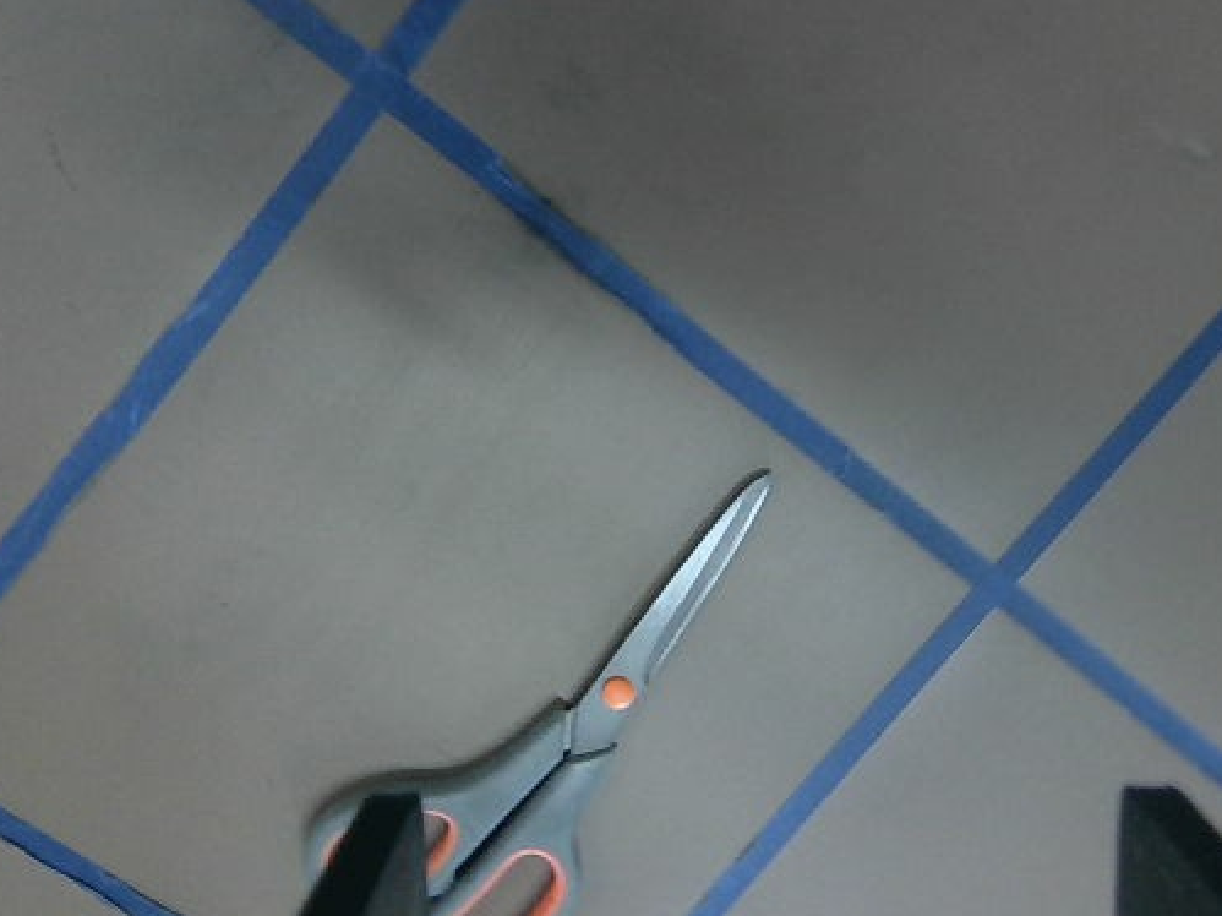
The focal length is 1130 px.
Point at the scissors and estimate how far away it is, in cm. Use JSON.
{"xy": [508, 809], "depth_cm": 35.2}
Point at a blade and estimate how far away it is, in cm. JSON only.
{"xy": [645, 650], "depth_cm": 35.0}
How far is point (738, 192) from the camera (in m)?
0.325
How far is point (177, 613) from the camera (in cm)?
33.0
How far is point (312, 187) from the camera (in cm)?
31.0
